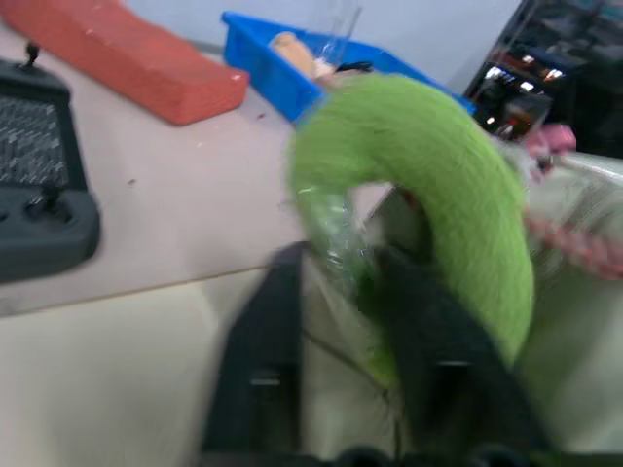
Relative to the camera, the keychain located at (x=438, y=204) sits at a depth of 8.9 cm.
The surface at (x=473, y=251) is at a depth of 8.8 cm.
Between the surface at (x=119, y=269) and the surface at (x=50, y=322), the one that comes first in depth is the surface at (x=50, y=322).
